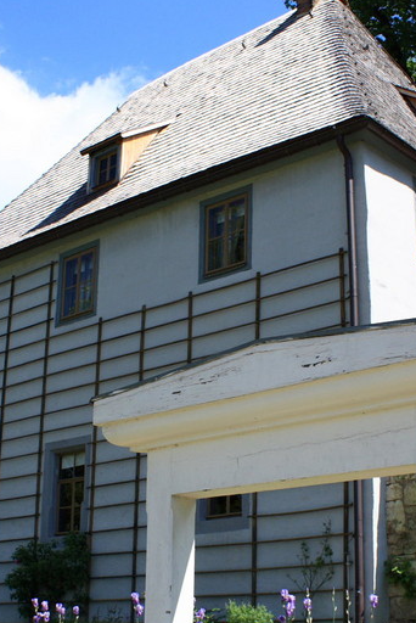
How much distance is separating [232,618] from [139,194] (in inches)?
292

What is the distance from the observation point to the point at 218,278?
14999 millimetres

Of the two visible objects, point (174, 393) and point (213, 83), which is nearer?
point (174, 393)

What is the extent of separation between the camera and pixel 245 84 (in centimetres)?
1783

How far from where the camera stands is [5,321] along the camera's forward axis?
61.6 ft

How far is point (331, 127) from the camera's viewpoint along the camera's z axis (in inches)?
537

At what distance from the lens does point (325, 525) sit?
1235 centimetres

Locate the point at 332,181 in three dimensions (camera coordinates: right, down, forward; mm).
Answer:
(1727, -1785, 13930)

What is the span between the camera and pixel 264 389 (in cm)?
318

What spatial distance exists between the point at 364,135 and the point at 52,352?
6830mm

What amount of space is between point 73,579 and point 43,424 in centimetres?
301

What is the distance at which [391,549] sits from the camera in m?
12.2

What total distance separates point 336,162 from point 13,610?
9.06 m

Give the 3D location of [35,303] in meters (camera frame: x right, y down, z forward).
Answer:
(-3.14, -0.13, 18.34)

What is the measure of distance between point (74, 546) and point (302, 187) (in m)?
6.54

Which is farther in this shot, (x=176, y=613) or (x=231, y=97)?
(x=231, y=97)

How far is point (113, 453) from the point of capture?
51.3 feet

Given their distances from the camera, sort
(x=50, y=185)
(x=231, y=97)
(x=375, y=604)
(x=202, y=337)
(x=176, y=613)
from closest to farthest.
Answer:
(x=176, y=613) → (x=375, y=604) → (x=202, y=337) → (x=231, y=97) → (x=50, y=185)

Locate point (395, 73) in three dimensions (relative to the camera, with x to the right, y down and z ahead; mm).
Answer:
(3449, -4344, 18561)

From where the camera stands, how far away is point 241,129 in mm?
16054

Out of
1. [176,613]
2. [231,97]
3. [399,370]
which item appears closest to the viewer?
[399,370]

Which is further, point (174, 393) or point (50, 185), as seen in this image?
point (50, 185)

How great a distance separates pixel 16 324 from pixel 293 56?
688 cm
